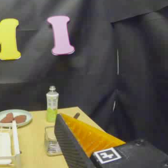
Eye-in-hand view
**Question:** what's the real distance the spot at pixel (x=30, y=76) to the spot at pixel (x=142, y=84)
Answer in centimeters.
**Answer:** 75.2 cm

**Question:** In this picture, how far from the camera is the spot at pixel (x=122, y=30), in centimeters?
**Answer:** 107.5 cm

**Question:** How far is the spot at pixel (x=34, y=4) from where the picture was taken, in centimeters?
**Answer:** 89.4 cm

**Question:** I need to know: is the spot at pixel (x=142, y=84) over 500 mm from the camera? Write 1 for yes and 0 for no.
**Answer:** 1

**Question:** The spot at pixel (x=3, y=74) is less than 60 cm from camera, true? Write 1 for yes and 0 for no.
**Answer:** 0

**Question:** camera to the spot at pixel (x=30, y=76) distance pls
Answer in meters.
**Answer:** 0.971 m

